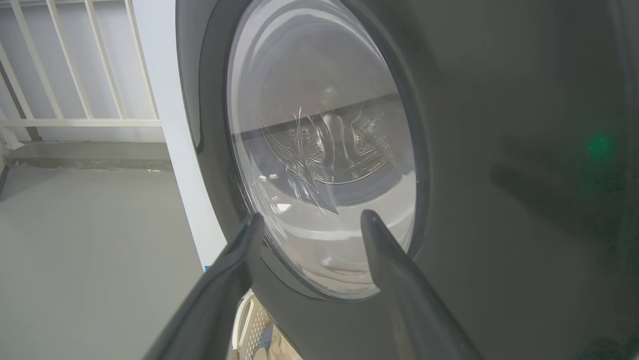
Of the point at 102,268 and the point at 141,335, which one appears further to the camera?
the point at 102,268

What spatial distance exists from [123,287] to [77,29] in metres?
1.044

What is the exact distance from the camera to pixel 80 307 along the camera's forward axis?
582mm

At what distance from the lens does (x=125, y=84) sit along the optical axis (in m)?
1.067

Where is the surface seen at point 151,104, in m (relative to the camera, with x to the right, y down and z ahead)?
(-0.753, -0.315, 1.098)

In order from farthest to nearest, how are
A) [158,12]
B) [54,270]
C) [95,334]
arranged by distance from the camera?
[54,270], [95,334], [158,12]

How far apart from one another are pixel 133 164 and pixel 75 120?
0.337 meters

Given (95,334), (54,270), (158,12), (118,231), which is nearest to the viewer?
(158,12)

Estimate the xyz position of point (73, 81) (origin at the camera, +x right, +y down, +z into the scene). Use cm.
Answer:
(-107.1, -40.5, 103.3)

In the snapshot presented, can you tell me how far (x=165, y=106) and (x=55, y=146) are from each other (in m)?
1.387

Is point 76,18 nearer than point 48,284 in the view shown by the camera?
No

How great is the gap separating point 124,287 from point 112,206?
457mm

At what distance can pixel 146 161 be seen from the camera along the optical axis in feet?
3.808

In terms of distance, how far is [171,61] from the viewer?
36.5cm

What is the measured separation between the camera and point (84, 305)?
58.7cm

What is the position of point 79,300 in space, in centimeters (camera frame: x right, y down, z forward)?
(-60.9, 32.3, 59.8)

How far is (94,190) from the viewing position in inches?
41.23

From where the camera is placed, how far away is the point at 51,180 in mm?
1102

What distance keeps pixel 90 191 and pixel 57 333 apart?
0.713m

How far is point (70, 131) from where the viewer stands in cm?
121.5

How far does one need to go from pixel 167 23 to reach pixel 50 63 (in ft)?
3.838

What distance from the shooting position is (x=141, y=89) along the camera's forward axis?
1.079m

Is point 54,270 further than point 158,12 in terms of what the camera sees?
Yes
